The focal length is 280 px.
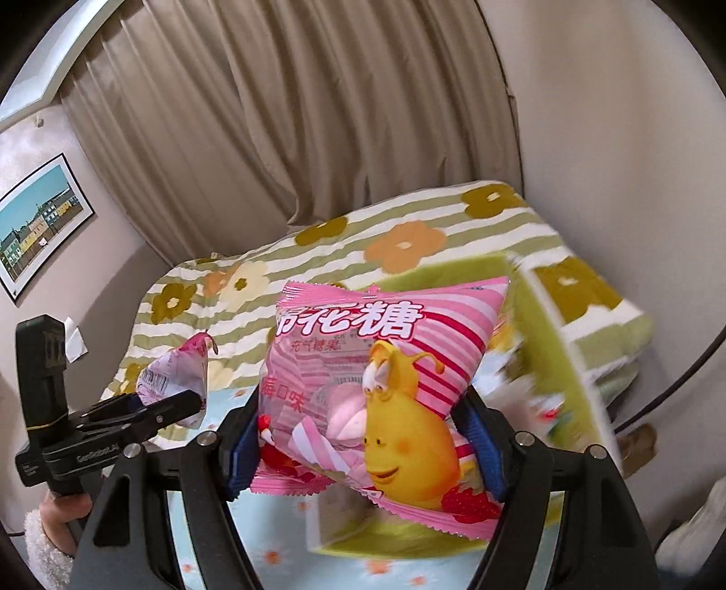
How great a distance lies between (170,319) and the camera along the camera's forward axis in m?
1.085

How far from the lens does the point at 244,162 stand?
3.732 ft

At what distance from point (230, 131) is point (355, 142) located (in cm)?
61.9

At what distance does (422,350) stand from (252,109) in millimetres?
1270

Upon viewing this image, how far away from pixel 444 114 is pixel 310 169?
0.696 metres

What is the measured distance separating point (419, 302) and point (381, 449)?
5.3cm

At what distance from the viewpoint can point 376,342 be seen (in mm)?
91

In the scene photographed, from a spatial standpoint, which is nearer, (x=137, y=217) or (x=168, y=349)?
(x=168, y=349)

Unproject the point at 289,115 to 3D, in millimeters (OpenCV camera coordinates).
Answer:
(-329, -860, 984)

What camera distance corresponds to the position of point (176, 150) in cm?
105.6

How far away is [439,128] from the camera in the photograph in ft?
3.599

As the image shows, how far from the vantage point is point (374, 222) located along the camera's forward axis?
42.90 inches

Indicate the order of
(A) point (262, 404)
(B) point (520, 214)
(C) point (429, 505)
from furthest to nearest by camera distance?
(B) point (520, 214) > (A) point (262, 404) > (C) point (429, 505)

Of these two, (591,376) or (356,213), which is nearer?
(591,376)

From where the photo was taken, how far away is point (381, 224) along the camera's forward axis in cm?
106.3

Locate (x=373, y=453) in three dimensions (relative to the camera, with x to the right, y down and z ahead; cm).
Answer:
(0.3, 4.2, 7.5)

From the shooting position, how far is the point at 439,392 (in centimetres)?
8.5

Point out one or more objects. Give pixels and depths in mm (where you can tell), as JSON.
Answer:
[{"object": "pink striped marshmallow bag", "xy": [386, 386], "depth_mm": 81}, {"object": "green snack box", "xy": [544, 344]}]
